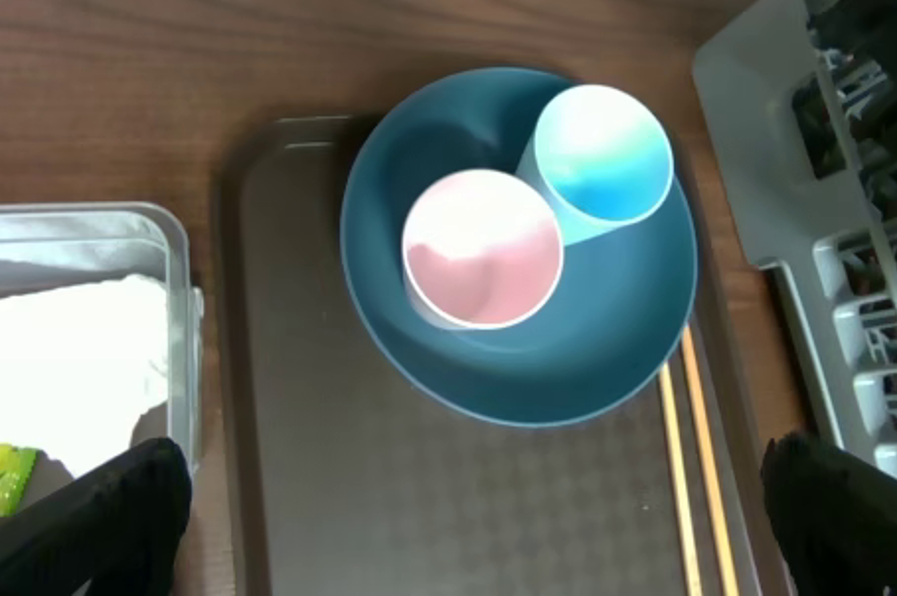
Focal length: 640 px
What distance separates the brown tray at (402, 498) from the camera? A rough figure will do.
about 34 cm
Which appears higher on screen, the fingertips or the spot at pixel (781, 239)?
the spot at pixel (781, 239)
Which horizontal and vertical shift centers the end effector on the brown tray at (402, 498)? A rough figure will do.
left: 4 cm / down: 20 cm
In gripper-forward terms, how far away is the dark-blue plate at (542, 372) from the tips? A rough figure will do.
about 23 cm
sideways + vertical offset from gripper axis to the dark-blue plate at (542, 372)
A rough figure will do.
right: 4 cm / down: 16 cm
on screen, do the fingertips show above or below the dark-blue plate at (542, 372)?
below
